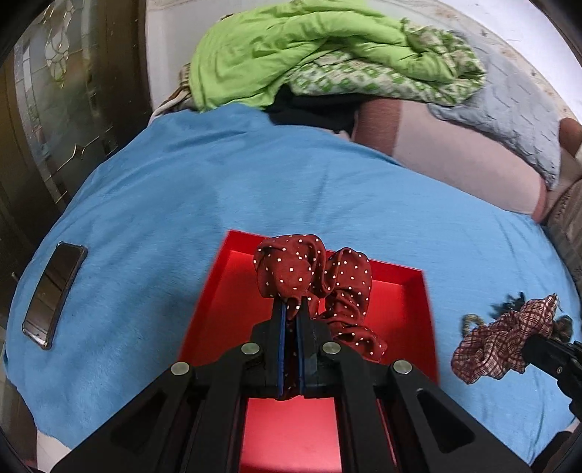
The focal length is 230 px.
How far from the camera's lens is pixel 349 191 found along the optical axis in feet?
1.247

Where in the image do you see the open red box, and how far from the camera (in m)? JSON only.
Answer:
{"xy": [400, 312], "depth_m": 0.236}

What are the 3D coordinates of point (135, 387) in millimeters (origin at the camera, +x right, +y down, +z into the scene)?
(-146, 139, 140)

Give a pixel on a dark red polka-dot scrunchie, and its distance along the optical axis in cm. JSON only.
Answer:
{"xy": [293, 267], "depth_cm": 11.6}

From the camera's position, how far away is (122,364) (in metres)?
0.150

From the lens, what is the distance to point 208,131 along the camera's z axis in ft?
1.450

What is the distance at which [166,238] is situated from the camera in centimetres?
26.1

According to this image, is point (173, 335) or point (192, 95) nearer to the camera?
point (173, 335)

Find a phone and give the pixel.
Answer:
(54,293)

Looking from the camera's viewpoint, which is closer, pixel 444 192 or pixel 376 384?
pixel 376 384

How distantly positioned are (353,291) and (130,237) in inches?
11.24

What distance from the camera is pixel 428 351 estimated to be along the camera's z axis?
0.182 meters

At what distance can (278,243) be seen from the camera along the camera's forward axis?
4.79 inches

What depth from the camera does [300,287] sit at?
0.366ft

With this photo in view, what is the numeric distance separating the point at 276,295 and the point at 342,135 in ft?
1.868

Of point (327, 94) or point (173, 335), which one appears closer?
point (173, 335)

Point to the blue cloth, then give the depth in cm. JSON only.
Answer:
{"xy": [219, 190], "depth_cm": 33.1}

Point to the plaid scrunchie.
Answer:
(504, 338)

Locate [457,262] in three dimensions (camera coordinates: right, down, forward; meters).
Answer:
(0.279, 0.041, 0.305)

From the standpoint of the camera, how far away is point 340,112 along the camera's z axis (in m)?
0.538

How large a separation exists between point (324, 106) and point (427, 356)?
581 millimetres

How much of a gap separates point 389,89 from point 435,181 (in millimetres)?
261

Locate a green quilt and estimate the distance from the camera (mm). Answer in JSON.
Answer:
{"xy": [311, 53], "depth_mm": 457}
